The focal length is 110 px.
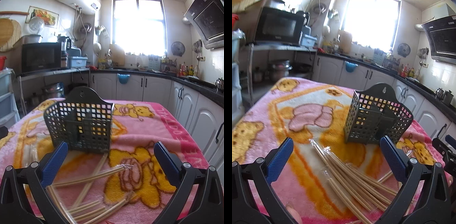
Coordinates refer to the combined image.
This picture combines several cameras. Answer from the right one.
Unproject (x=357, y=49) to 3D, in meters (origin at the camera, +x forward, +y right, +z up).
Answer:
(1.805, 0.283, 1.217)

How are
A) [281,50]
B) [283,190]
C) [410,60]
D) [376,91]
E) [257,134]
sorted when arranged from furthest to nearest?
[410,60], [281,50], [376,91], [257,134], [283,190]

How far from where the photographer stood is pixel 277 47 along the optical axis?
22.00 inches

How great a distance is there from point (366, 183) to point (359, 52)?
6.911 ft

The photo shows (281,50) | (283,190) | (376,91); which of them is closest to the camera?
(283,190)

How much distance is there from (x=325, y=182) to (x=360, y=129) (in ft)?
0.482

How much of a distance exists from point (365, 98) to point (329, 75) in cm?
139.0

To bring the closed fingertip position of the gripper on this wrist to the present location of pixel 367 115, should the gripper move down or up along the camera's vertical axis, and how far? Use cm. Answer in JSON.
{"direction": "up", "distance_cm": 2.5}

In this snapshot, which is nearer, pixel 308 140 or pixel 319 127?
pixel 308 140

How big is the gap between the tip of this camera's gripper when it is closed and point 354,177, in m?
0.117

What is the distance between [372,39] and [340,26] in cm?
69.2

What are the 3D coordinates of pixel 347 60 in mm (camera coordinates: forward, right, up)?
(1406, 62, 747)

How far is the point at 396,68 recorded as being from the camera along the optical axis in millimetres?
1735

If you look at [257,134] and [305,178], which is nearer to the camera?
[305,178]

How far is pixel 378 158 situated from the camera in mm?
249

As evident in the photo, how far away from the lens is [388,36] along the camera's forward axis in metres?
1.656

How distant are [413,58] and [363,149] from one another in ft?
7.550

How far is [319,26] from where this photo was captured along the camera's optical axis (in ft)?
4.439

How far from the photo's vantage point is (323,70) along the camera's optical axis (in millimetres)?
1516

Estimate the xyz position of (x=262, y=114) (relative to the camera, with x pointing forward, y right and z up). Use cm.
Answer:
(26.1, -25.2, -0.9)

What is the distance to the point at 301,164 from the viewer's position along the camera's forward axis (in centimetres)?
18.5

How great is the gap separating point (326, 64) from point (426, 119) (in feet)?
4.736

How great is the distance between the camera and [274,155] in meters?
0.067

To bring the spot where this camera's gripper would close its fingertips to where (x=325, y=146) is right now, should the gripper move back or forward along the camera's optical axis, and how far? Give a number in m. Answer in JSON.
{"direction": "forward", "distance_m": 0.112}

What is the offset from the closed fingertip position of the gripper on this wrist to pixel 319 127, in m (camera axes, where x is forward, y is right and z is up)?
(0.162, -0.059, -0.012)

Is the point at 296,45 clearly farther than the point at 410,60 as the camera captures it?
No

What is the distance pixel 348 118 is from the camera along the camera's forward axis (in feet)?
0.962
